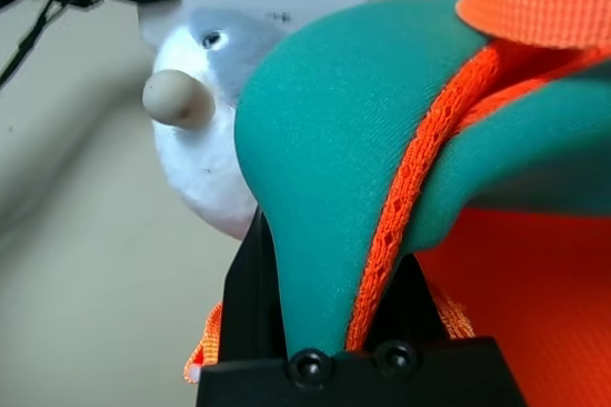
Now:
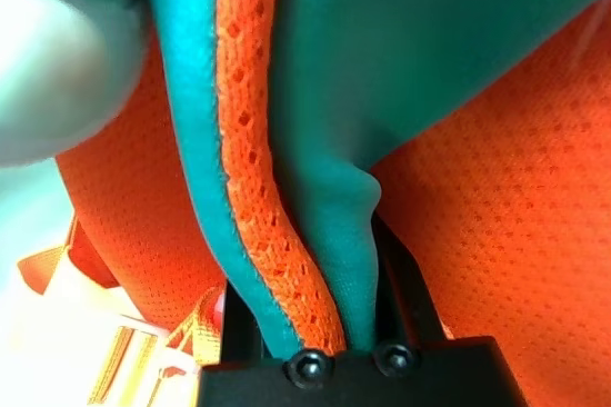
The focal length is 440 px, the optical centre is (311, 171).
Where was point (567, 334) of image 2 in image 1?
out of view
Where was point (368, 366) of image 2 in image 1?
on the gripper
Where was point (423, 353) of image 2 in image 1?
on the gripper
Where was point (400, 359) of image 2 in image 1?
on the gripper
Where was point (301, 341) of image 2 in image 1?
moved
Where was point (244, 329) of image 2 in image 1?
on the gripper
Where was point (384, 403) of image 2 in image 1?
on the gripper
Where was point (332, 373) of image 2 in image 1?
on the gripper
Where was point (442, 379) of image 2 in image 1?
on the gripper
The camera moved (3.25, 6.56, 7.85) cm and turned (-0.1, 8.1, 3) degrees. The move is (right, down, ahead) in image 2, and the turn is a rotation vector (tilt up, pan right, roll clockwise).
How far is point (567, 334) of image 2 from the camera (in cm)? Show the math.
Match in image 1: out of view, so can't triangulate
Depth ≈ 11.4 cm
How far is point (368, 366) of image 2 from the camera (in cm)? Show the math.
Match in image 1: it moves with the camera, so can't triangulate
Depth ≈ 7.0 cm
